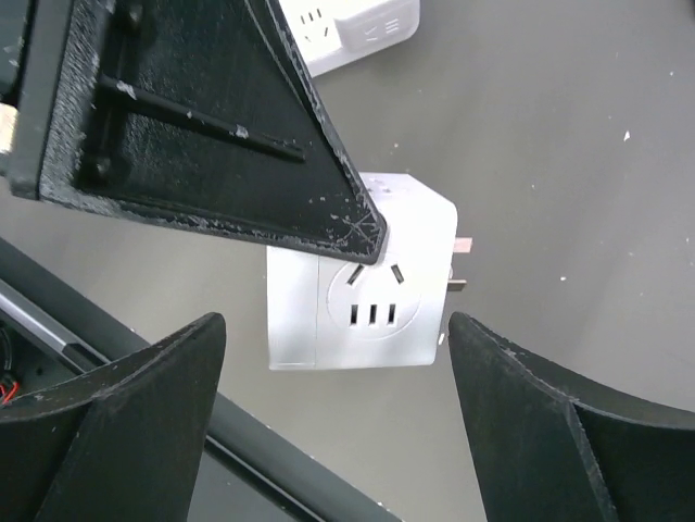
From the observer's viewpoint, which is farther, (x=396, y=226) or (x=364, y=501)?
(x=364, y=501)

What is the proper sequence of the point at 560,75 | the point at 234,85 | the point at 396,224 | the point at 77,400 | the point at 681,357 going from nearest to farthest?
the point at 77,400, the point at 234,85, the point at 396,224, the point at 681,357, the point at 560,75

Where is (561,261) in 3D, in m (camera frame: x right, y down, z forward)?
(0.144, -0.002, 0.283)

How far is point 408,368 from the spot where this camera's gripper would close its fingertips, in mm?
159

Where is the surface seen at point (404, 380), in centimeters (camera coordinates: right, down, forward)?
(3.9, 7.9, 29.2)

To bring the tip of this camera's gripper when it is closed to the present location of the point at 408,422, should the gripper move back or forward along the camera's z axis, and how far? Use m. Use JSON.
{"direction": "forward", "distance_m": 0.139}

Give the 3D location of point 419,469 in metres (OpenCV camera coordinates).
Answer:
(0.048, 0.137, 0.283)

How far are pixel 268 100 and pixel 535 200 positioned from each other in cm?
24.1

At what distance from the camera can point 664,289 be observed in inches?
10.60

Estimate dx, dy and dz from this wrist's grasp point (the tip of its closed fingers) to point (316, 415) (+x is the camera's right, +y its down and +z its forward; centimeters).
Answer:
(-1.8, 8.7, 15.1)

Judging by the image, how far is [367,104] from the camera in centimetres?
32.3

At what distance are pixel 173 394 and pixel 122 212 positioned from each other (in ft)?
0.153

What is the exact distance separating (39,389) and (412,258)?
35.3 cm

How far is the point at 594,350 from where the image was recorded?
27.2 cm

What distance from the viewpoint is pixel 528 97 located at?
0.301 m

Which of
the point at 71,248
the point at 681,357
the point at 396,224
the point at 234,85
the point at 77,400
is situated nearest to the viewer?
the point at 77,400

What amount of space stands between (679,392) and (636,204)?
0.120 m

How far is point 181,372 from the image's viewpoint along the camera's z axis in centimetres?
10.9

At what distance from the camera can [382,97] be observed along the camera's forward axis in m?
0.322

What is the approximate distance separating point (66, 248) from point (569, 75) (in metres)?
0.417

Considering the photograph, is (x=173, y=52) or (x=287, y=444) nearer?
(x=173, y=52)

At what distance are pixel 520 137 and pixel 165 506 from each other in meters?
0.298

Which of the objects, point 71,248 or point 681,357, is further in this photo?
point 71,248

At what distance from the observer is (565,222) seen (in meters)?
0.286

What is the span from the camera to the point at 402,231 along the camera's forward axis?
129 mm

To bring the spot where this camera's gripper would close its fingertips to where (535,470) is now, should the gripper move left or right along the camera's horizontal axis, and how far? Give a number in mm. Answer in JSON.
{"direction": "right", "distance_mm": 41}

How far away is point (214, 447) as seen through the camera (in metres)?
0.317
